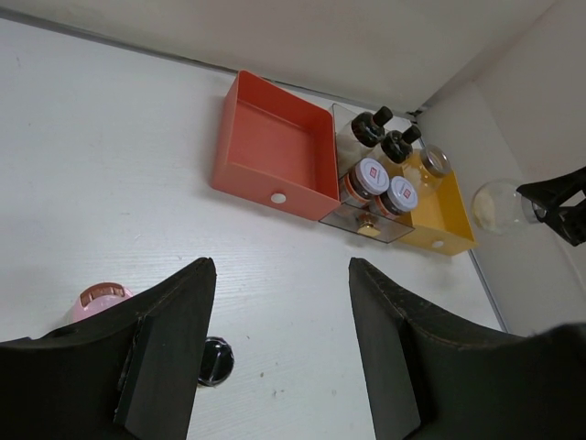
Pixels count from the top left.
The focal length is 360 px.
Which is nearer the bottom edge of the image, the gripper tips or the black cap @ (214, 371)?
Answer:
The black cap @ (214, 371) is nearer the bottom of the image than the gripper tips.
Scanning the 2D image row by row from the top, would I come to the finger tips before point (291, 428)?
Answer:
Yes.
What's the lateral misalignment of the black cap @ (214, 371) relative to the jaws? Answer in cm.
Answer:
Should be 6 centimeters to the left.
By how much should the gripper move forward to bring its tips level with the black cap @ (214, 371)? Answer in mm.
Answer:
12 millimeters from the fingertips.
